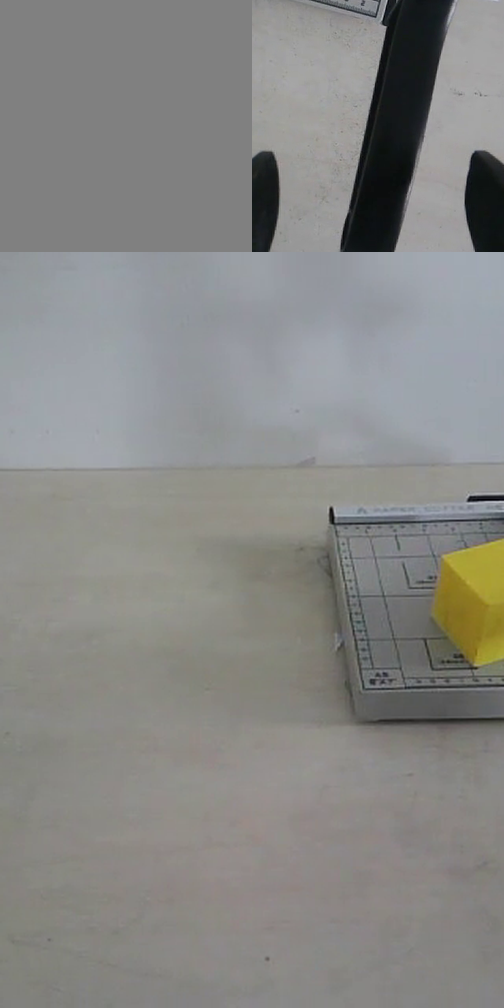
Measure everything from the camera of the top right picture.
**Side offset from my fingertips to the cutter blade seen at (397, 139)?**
Right 6 mm.

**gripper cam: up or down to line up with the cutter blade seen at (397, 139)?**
Up.

